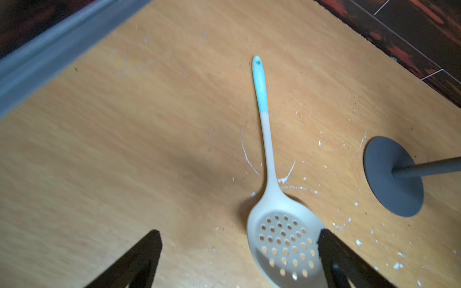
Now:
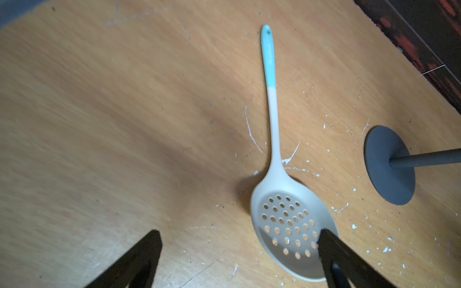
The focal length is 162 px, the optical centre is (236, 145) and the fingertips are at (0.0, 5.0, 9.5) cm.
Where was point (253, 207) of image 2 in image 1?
[250, 228]
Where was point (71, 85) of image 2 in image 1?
[89, 131]
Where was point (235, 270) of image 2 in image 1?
out of view
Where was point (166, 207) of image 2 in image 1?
[170, 232]
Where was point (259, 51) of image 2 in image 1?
[251, 80]
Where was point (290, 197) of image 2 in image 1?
[288, 216]
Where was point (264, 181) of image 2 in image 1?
[261, 202]
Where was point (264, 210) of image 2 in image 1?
[262, 231]
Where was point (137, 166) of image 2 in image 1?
[144, 196]
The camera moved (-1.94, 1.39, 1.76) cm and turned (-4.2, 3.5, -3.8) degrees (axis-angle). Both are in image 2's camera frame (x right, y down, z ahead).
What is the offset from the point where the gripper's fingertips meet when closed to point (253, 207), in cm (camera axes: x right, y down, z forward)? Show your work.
Match in image 1: (250, 228)
Lens distortion: small
With the camera's turn undone = (250, 228) rotated by (4.2, -3.5, 3.8) degrees = (235, 214)
Disparity in x = 235 - 253 = -18 px
Pixels from centre = 235 - 236 = -1 px
Depth = (focal length * move right - pixels from centre * move ahead) / disparity = (162 * (-1.94) - (-1) * 1.76) / (-18) = (-314.28 - (-1.76)) / (-18) = -312.52 / (-18) = 17.4 cm
Right of the camera ~ 1.9 cm
Down from the camera ~ 6.2 cm
From the fingertips = (right, down, depth) - fingertips = (1.9, 6.2, 17.4) - (0.0, 5.0, 9.5) = (1.9, 1.2, 7.9) cm
Between the fingers? no
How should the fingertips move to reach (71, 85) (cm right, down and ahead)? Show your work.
Match in image 1: (89, 131)
Lens distortion: small, but non-square pixels can throw off triangulation
Depth ~ 15.9 cm
Right of the camera ~ -16.2 cm
Down from the camera ~ -5.5 cm
From the fingertips = (right, down, depth) - fingertips = (-16.2, -5.5, 15.9) - (0.0, 5.0, 9.5) = (-16.2, -10.5, 6.4) cm
Between the fingers? no
